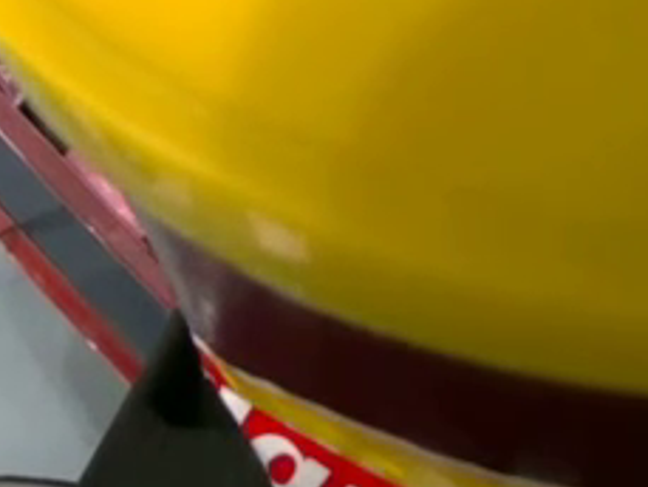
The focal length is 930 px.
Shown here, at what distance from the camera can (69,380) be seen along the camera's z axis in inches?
49.23

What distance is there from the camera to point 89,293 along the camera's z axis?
3.976 ft

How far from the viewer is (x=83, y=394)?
4.079ft

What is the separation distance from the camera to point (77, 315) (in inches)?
48.54

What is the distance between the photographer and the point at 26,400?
1250 millimetres

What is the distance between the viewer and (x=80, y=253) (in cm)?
120.8

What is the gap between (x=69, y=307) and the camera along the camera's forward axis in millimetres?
1237
